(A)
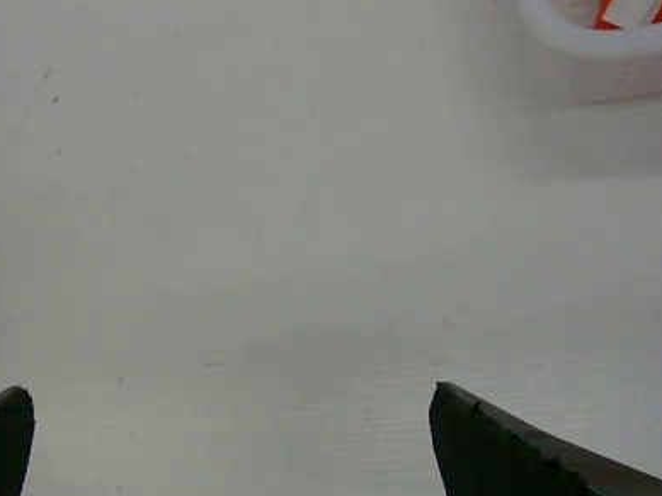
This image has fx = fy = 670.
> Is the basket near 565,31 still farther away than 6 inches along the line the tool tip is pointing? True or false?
True.
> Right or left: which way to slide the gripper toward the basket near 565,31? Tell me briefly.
Right.
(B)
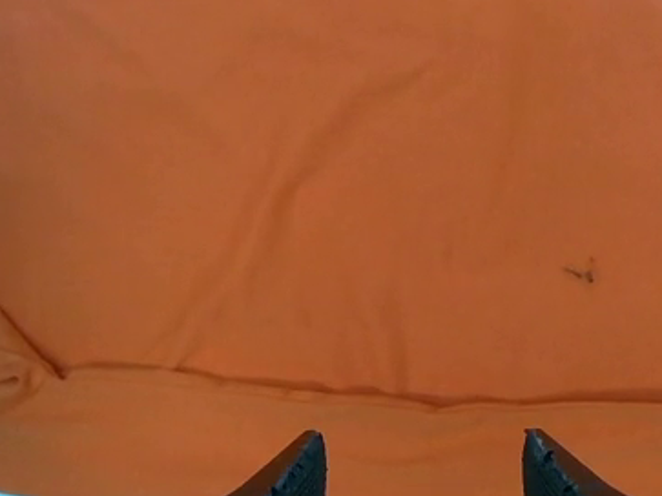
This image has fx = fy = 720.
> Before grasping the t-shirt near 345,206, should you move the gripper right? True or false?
False.
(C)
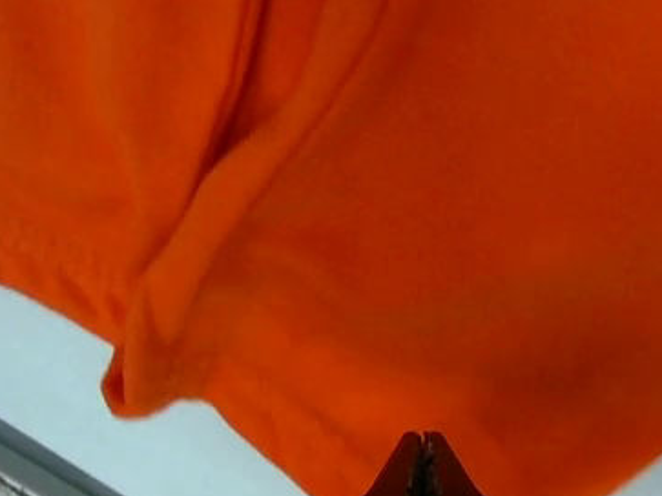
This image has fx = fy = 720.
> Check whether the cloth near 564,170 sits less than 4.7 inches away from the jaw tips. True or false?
True.
